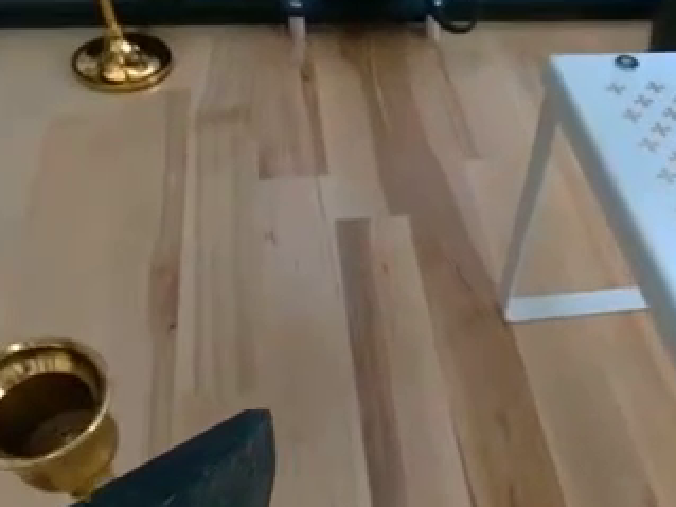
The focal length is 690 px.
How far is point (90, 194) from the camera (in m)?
0.408
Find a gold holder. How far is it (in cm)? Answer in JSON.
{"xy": [30, 421], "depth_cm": 15.7}
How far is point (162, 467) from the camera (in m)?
0.082
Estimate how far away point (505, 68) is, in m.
0.529
